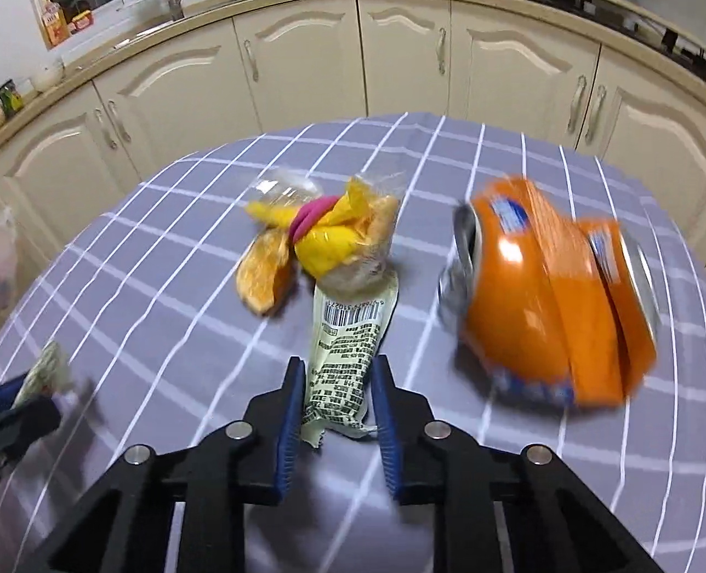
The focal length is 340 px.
- Which is the more distant of the spot at [379, 411] and the spot at [227, 248]?
- The spot at [227, 248]
- How much deeper does the spot at [161, 139] sit in the image than the spot at [165, 333] in mm?
- 682 mm
- Say how far the spot at [379, 411] is from the spot at [95, 445]. Give it in mm.
- 134 mm
